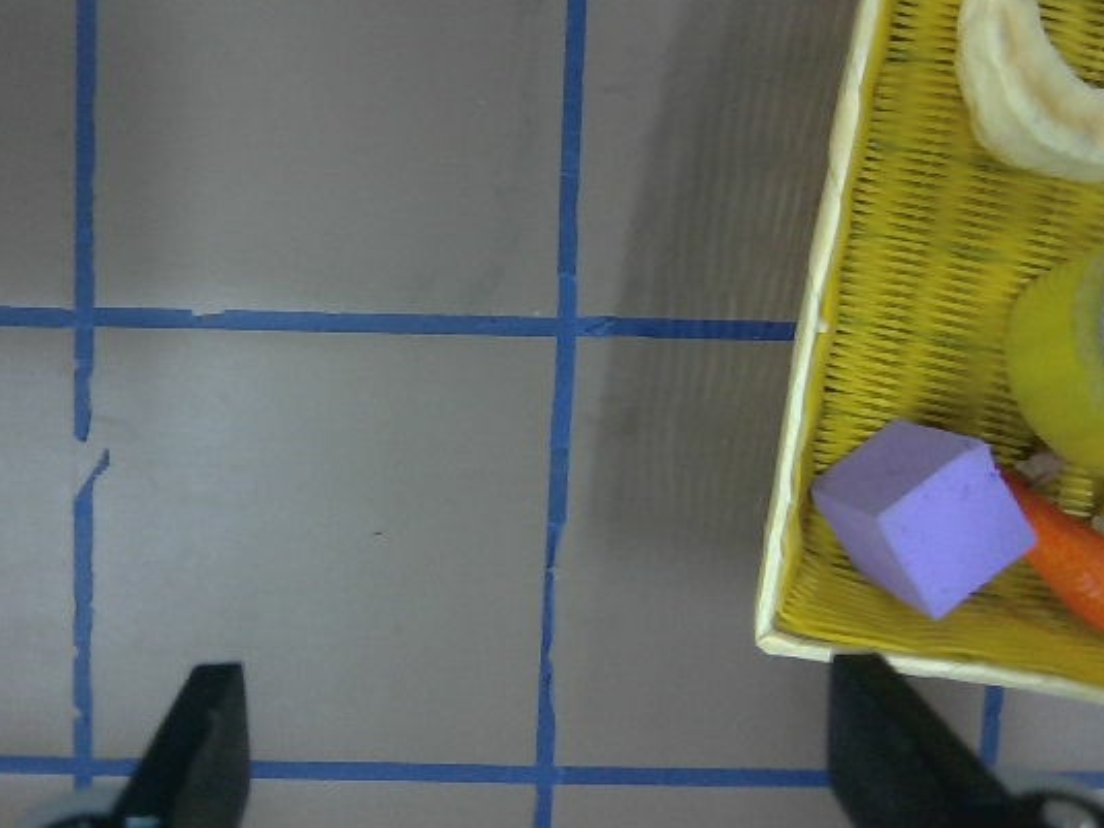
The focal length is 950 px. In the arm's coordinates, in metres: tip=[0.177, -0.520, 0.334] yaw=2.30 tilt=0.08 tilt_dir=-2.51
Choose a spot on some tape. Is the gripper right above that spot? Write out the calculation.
Tape: pixel (1059, 333)
Spot straight below the gripper: (482, 434)
Offset right in the picture ≈ 0.261 m
Offset up in the picture ≈ 0.049 m
Picture right, in the arm's axes = (cos(yaw), sin(yaw)) = (cos(2.30), sin(2.30)) = (-0.666, 0.746)
Picture up, in the arm's axes = (-sin(yaw), cos(yaw)) = (-0.746, -0.666)
Move = offset right · picture right + offset up · picture up = 0.261 · (-0.666, 0.746) + 0.049 · (-0.746, -0.666) = (-0.210, 0.162) m
New position = tip + move = (0.177, -0.520) + (-0.210, 0.162) = (-0.033, -0.358) m
Distance to move = √((-0.210)² + 0.162²) = 0.265 m
Lined up (within 0.02 m)? 0.265 ≥ 0.02, so no
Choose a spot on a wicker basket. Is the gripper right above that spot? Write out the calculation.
Wicker basket: pixel (931, 238)
Spot straight below the gripper: (482, 434)
Offset right in the picture ≈ 0.228 m
Offset up in the picture ≈ 0.096 m
Picture right, in the arm's axes = (cos(yaw), sin(yaw)) = (cos(2.30), sin(2.30)) = (-0.666, 0.746)
Picture up, in the arm's axes = (-sin(yaw), cos(yaw)) = (-0.746, -0.666)
Move = offset right · picture right + offset up · picture up = 0.228 · (-0.666, 0.746) + 0.096 · (-0.746, -0.666) = (-0.223, 0.106) m
New position = tip + move = (0.177, -0.520) + (-0.223, 0.106) = (-0.046, -0.414) m
Distance to move = √((-0.223)² + 0.106²) = 0.247 m
Lined up (within 0.02 m)? 0.247 ≥ 0.02, so no
